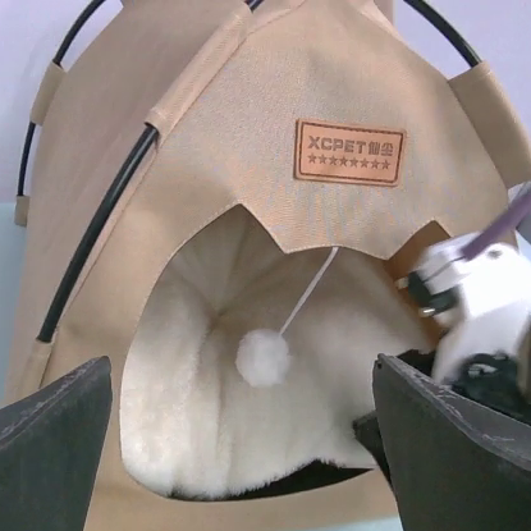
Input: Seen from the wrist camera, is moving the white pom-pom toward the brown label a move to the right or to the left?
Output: right
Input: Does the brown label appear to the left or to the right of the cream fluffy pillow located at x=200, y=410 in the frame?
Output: right
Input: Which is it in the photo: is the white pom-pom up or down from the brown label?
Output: down
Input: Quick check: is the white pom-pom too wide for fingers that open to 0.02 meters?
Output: Yes.
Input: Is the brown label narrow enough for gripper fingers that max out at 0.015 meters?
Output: No.
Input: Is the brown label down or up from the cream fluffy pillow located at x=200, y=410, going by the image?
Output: up
